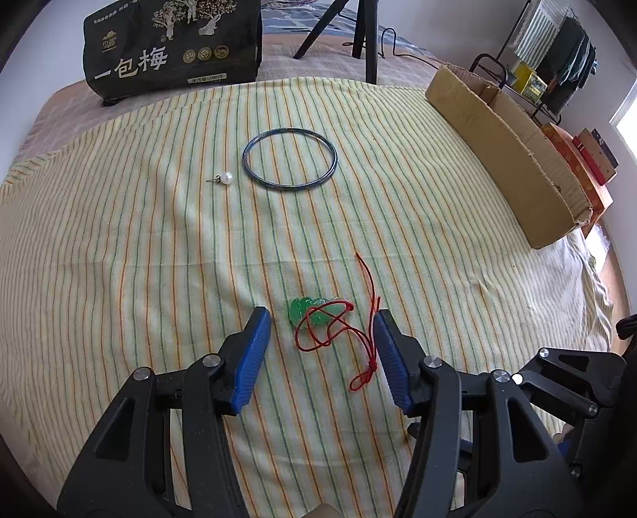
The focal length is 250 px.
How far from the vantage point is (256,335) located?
0.10 meters

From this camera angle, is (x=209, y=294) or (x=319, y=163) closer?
(x=209, y=294)

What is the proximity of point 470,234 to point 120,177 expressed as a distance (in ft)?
0.94

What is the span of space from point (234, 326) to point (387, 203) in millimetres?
129

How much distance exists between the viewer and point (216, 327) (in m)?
0.12

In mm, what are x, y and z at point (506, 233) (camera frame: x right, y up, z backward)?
(179, 17, -185)

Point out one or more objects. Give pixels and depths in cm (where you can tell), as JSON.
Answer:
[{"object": "striped cloth", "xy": [119, 259], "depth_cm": 11.7}, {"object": "dark blue-green bangle", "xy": [290, 159]}, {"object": "black printed bag", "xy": [171, 43]}, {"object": "green jade pendant", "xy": [316, 316], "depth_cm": 12.6}, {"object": "pearl earring", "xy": [225, 177], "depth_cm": 15.2}, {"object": "red cord", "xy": [368, 342]}]

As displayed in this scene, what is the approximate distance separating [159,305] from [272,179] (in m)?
0.11

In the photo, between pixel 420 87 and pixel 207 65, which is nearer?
pixel 207 65

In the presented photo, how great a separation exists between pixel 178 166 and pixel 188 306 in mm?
106

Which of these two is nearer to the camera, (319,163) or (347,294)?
(347,294)

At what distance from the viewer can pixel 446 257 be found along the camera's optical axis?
15.9cm

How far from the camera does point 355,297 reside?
13.5 cm

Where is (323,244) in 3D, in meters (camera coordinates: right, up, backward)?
(0.002, 0.004, -0.146)

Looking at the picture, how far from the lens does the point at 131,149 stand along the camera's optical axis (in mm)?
154

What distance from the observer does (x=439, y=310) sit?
140 millimetres

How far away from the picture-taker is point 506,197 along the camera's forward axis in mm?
206

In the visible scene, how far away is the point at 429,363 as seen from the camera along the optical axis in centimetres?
7.3
